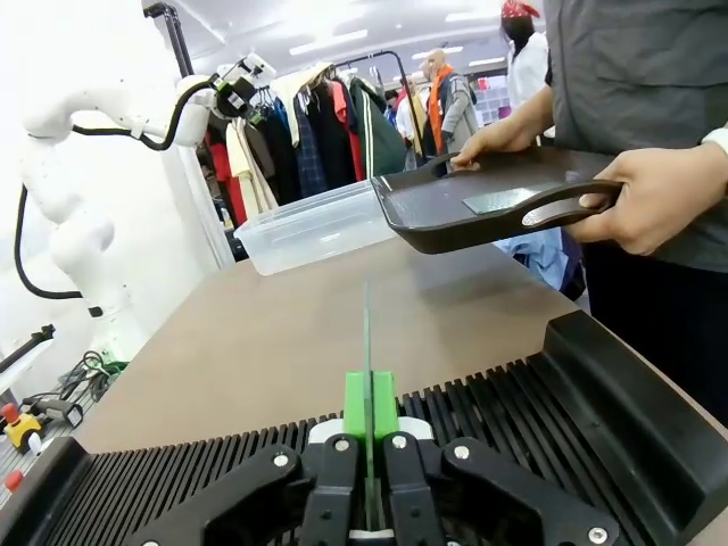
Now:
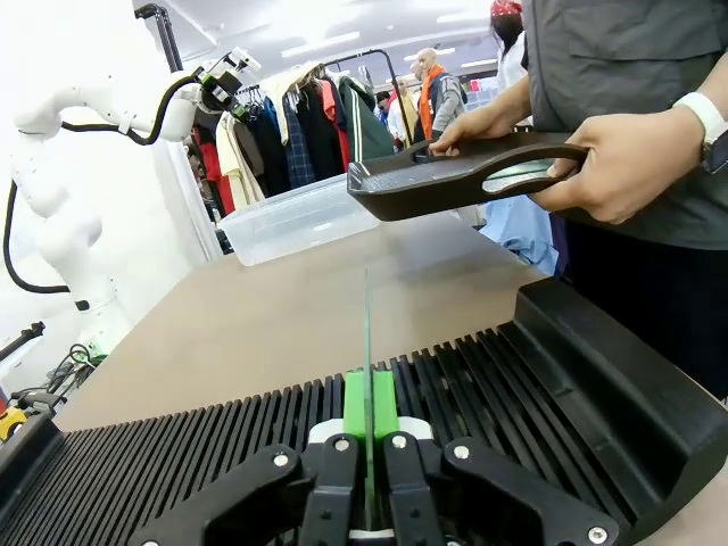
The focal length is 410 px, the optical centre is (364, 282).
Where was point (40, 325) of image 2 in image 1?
[50, 328]
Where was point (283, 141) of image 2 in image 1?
[294, 143]
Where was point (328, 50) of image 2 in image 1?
[336, 48]
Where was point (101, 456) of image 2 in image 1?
[134, 482]
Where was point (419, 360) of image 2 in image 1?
[452, 390]
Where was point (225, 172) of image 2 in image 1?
[235, 173]
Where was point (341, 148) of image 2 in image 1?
[352, 150]
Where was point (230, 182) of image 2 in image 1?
[240, 183]
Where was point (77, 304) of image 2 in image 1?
[91, 310]
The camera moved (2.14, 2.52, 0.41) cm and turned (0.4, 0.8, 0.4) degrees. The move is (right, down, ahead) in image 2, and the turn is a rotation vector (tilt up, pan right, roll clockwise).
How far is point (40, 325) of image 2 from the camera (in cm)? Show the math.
Same point in image 1: (50, 328)
Lens distortion: too large to triangulate
Depth by eye ≈ 109.7 cm
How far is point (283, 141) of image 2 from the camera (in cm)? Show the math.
Same point in image 1: (294, 143)
Lens distortion: small
With the camera's turn undone = (294, 143) rotated by (-0.4, -0.8, -0.4) degrees = (287, 146)
Disparity in y = 146 − 141 = 5 px, too small to triangulate
Depth by eye ≈ 186.7 cm
